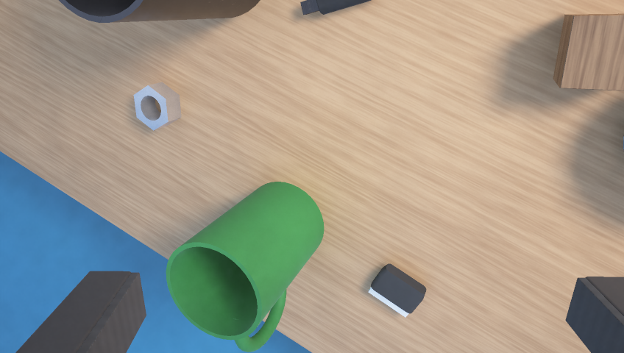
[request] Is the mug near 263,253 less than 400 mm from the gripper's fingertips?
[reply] yes
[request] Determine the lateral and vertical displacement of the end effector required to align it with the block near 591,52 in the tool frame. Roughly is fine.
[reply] That's 124 mm to the right and 39 mm up.
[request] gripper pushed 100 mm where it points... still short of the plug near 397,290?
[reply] yes
